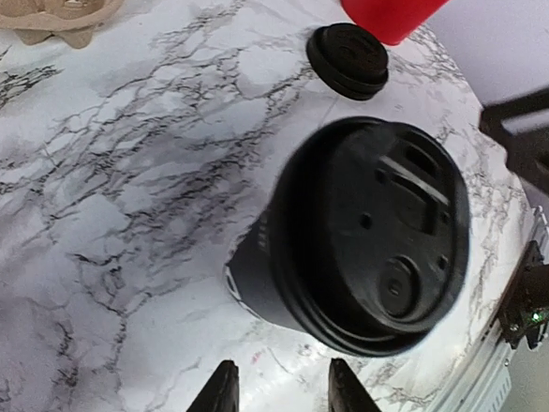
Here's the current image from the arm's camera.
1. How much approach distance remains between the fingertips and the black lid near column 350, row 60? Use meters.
0.236 m along the approach axis.
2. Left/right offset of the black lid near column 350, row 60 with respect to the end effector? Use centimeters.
For the black lid near column 350, row 60: 6.3 cm right.
